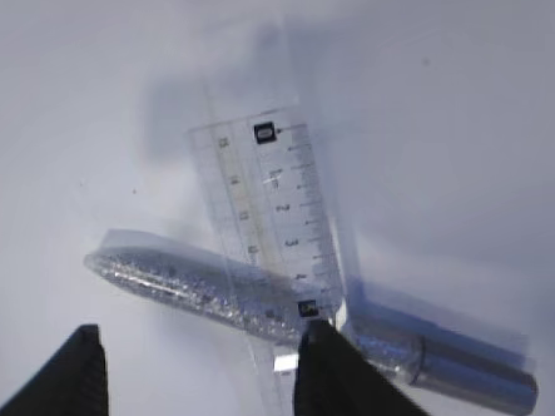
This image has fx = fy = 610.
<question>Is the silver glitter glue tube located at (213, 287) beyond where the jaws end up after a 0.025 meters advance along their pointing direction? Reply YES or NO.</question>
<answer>YES</answer>
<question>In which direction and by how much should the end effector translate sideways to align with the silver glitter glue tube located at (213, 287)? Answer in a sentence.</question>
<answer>The left/right displacement of the silver glitter glue tube located at (213, 287) relative to the tool tip is 0.006 meters to the right.</answer>
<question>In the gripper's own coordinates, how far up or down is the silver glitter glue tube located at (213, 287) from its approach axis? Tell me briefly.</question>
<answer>Shift 0.024 meters down.</answer>
